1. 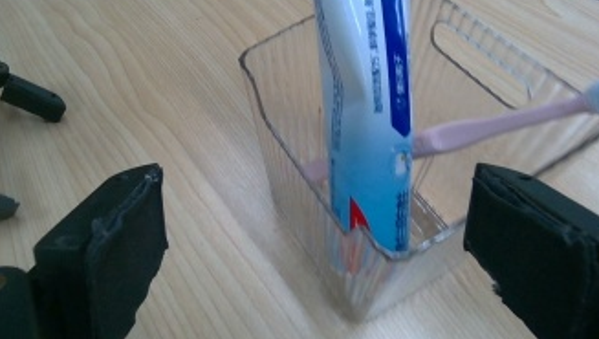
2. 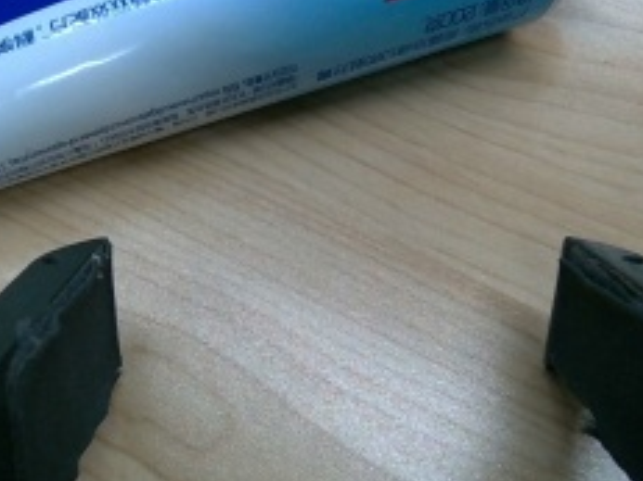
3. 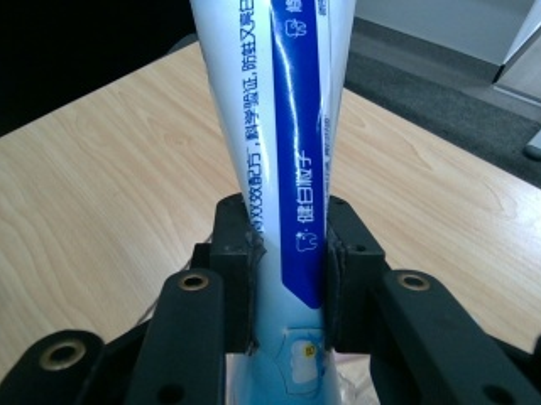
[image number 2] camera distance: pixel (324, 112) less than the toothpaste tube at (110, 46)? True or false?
false
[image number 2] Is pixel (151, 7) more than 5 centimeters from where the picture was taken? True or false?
true
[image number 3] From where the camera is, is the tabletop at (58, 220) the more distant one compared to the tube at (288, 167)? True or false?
true
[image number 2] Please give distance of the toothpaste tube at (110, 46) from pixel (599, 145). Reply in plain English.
It's about 10.2 centimeters.
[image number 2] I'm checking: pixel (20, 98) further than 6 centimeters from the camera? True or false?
true
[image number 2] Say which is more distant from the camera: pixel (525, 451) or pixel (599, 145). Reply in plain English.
I think pixel (599, 145).
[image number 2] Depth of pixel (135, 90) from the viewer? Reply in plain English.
Around 10.7 centimeters.
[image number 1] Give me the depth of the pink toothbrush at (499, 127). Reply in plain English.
Maybe 16.9 centimeters.
